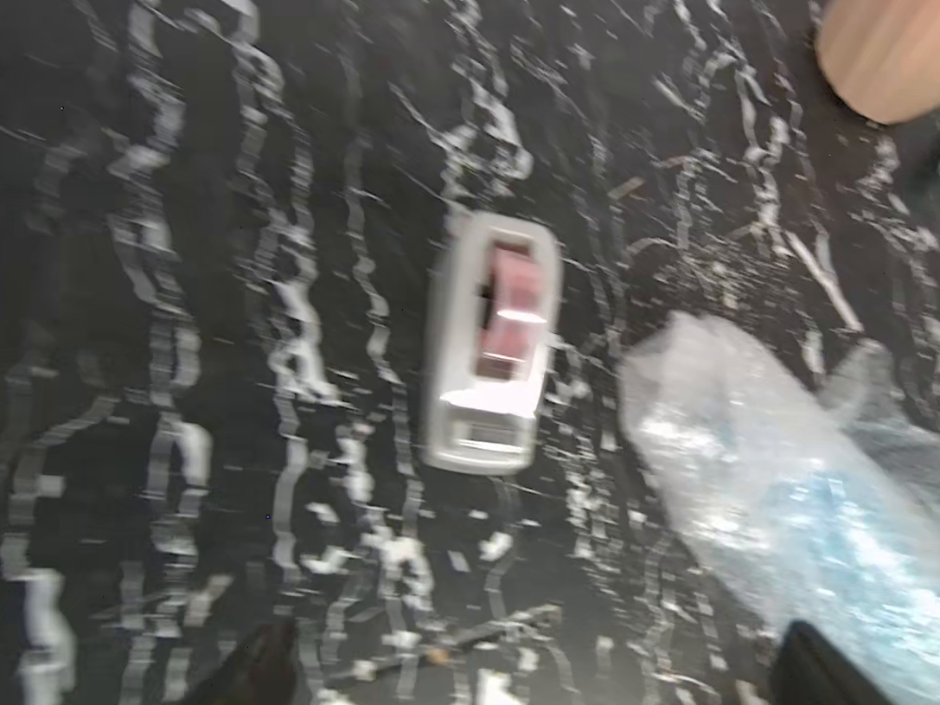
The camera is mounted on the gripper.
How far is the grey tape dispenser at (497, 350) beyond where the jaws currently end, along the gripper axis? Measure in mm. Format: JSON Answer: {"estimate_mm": 178}
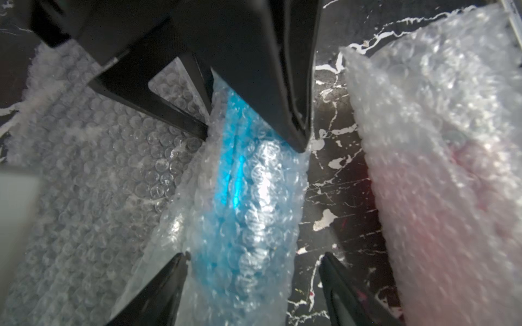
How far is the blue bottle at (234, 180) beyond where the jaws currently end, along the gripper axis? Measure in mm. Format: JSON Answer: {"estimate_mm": 17}
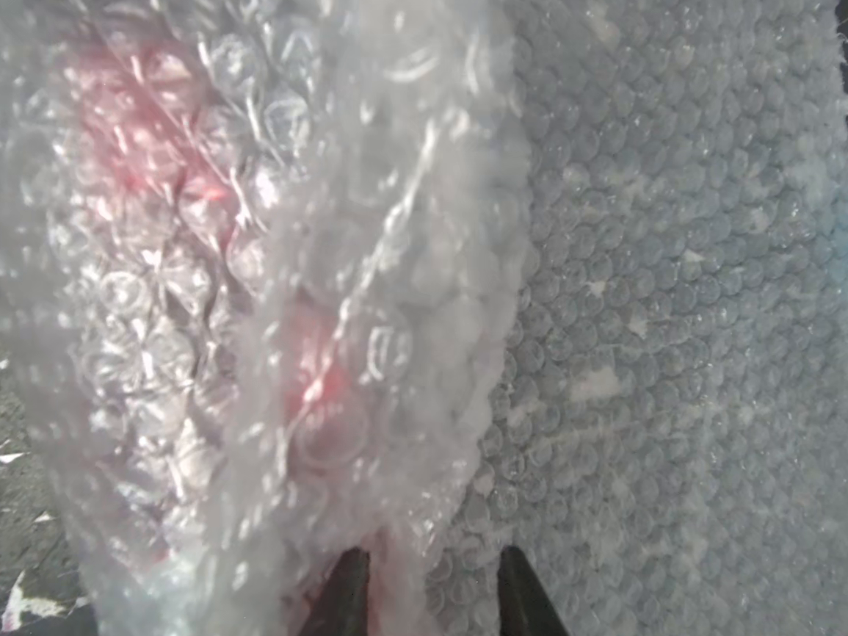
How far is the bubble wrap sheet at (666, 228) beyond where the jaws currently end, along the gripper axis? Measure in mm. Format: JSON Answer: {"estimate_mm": 102}
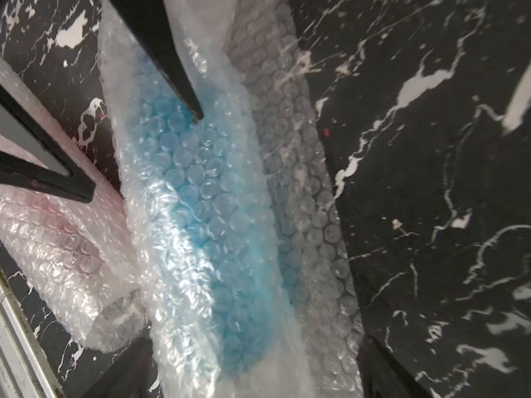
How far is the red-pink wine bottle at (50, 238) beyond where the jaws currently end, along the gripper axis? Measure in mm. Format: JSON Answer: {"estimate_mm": 69}
